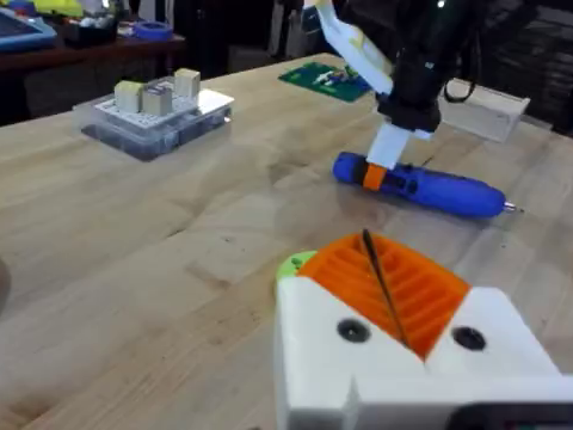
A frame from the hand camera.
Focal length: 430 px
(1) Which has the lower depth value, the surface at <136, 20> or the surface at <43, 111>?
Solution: surface at <136, 20>
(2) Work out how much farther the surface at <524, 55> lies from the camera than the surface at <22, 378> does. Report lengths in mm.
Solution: 1111
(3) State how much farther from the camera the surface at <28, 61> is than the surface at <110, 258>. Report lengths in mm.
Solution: 724
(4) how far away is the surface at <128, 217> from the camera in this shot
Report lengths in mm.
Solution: 441
